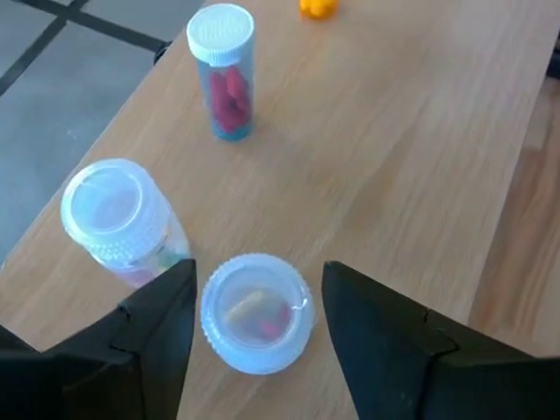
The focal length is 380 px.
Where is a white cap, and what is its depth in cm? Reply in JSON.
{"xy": [221, 25], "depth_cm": 14.2}
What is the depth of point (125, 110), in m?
0.205
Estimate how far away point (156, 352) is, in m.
0.065
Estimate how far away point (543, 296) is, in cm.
28.4
